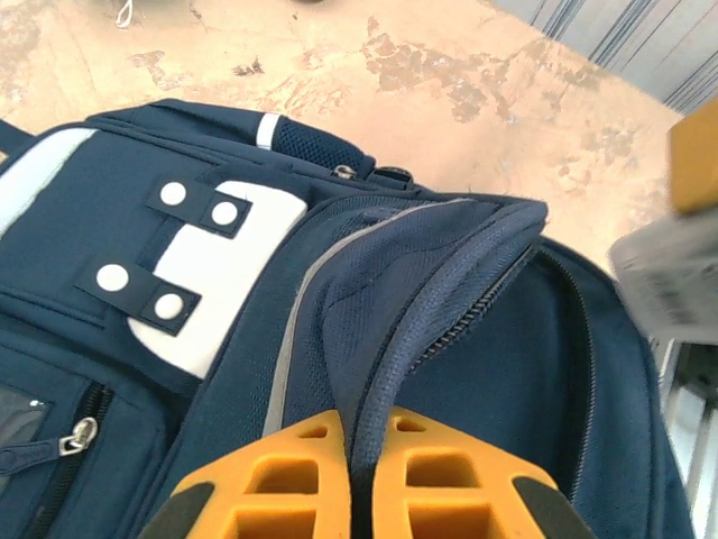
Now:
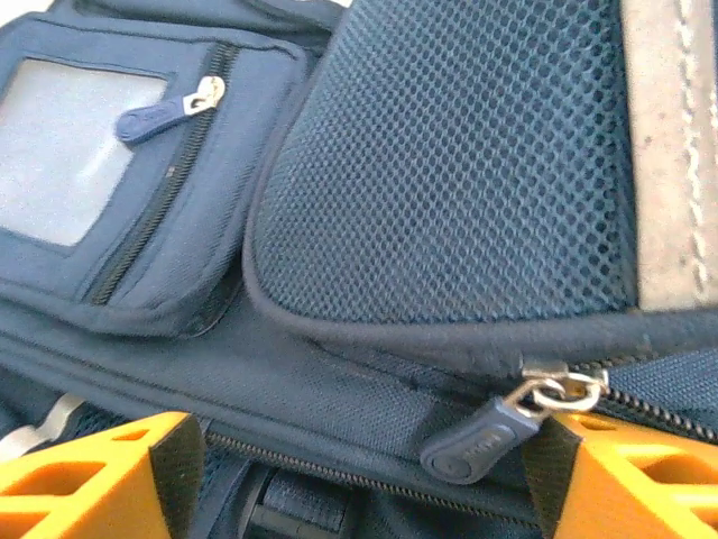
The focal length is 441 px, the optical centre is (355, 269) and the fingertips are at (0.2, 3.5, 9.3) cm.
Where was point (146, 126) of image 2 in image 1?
[22, 464]
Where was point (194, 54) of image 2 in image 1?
[73, 390]
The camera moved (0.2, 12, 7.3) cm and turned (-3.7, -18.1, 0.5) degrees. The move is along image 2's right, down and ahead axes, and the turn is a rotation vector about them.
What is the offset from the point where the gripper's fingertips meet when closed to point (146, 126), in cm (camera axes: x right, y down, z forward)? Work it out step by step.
Match in image 1: (22, 464)
Lens distortion: small
With the camera's turn undone = (22, 464) rotated by (3.7, 18.1, -0.5) degrees = (210, 406)
Disparity in y = 406 - 126 = 280 px
Pixels from centre = 406 - 269 = 137 px
Depth = (focal length * move down - pixels from centre * move ahead) / disparity = (441 * 12 - 137 * 7.3) / 280 = (5292 - 1000.1) / 280 = 4291.9 / 280 = 15.3 cm
Right of the camera = (x - centre x) * depth / focal length = (146 - 355) * 15.3 / 441 = -7.3 cm
Down from the camera = (y - centre y) * depth / focal length = (126 - 269) * 15.3 / 441 = -5.0 cm
Offset = (right, down, depth) - fingertips = (-7.3, -5.0, 15.3) - (0.2, 3.5, 9.3) = (-7.5, -8.5, 6.0) cm
Between the fingers? no
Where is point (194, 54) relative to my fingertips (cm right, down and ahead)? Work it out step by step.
Match in image 1: (73, 390)
Lens distortion: small
With the camera's turn undone = (73, 390) rotated by (3.7, 18.1, -0.5) degrees = (244, 348)
Disparity in y = 348 - 54 = 294 px
Pixels from centre = 348 - 269 = 79 px
Depth = (focal length * move down - pixels from centre * move ahead) / disparity = (441 * 12 - 79 * 7.3) / 294 = (5292 - 576.7) / 294 = 4715.3 / 294 = 16.0 cm
Right of the camera = (x - centre x) * depth / focal length = (194 - 355) * 16.0 / 441 = -5.8 cm
Down from the camera = (y - centre y) * depth / focal length = (54 - 269) * 16.0 / 441 = -7.8 cm
Offset = (right, down, depth) - fingertips = (-5.8, -7.8, 16.0) - (0.2, 3.5, 9.3) = (-6.0, -11.3, 6.7) cm
Between the fingers? no
